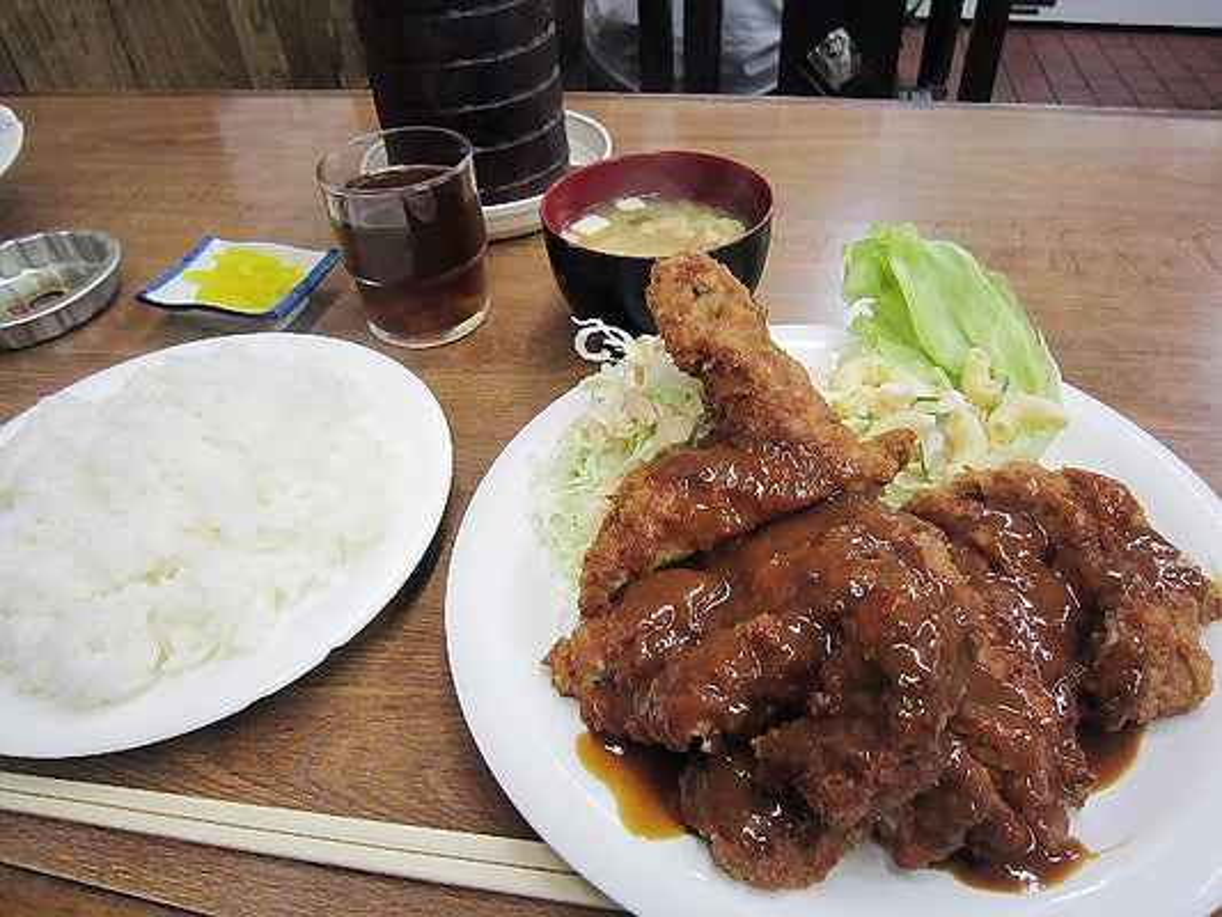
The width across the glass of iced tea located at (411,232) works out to 2.5 in.
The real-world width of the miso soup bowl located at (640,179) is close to 3.8 in.
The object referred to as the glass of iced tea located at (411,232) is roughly 3.7 in long.
